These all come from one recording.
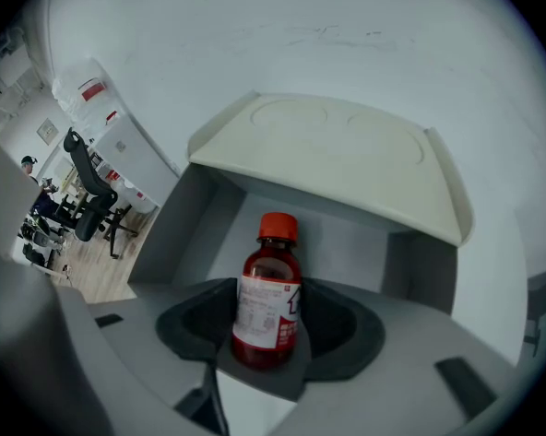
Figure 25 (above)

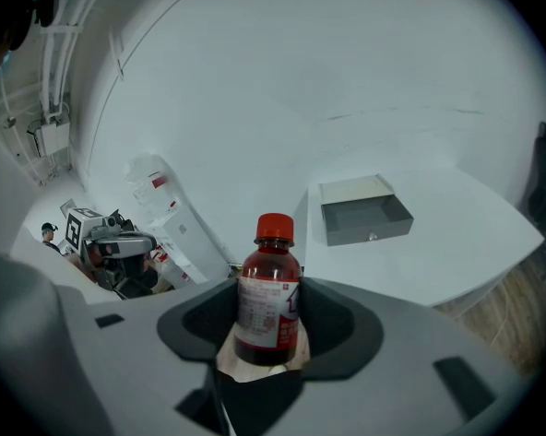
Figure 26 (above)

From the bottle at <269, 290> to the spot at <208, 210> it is 96.8 cm.
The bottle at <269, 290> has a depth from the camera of 8.1 cm.
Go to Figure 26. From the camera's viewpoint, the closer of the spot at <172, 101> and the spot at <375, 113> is the spot at <375, 113>.
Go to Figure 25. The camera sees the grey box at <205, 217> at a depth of 15.0 cm.
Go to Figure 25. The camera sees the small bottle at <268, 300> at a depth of 8.0 cm.
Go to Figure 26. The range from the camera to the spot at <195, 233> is 96.7 cm.
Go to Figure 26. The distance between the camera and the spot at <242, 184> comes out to 75.9 cm.
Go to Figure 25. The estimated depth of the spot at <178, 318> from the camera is 4.2 cm.
